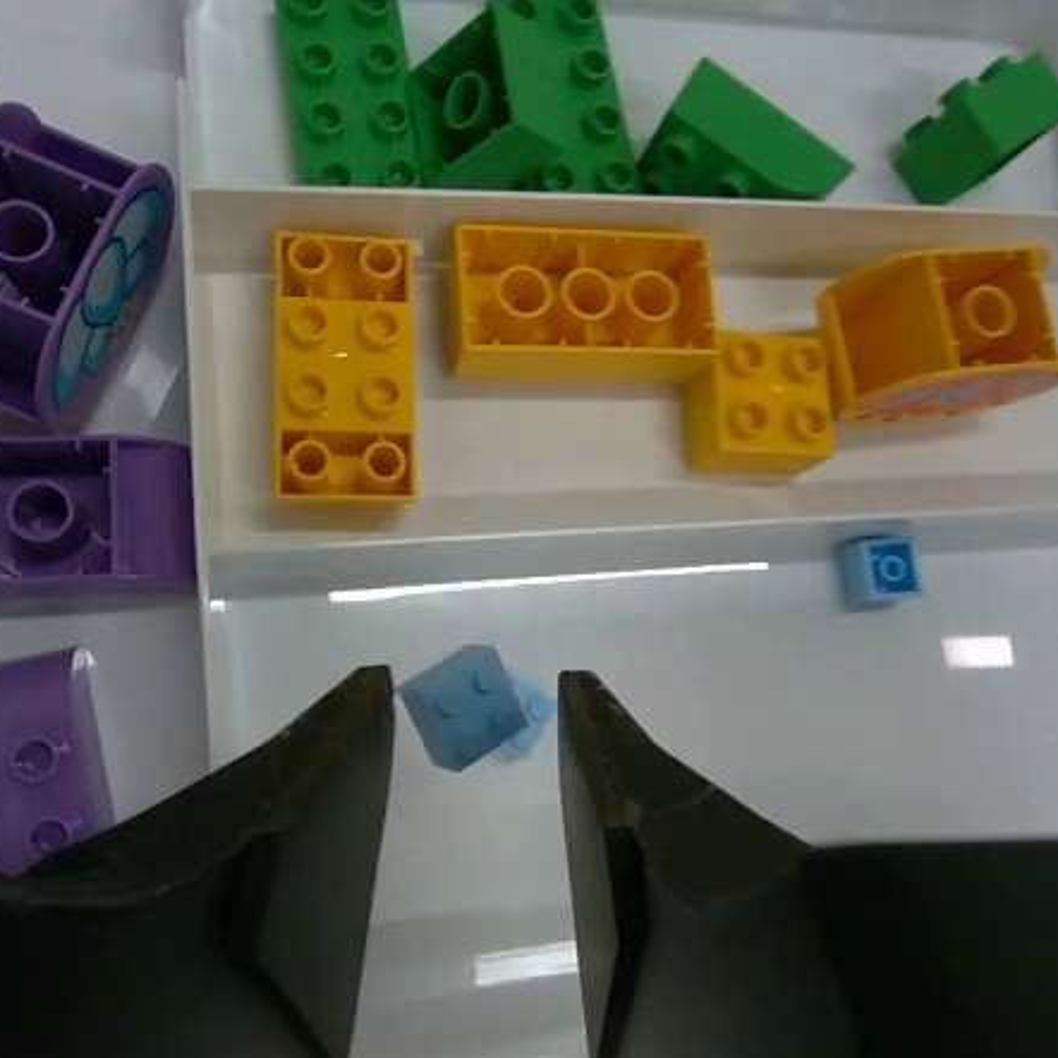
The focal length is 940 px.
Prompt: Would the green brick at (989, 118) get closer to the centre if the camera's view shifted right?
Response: yes

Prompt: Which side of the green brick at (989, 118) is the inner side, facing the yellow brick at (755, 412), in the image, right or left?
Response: left

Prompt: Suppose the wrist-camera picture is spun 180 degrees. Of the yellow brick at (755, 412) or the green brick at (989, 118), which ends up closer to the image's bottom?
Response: the green brick

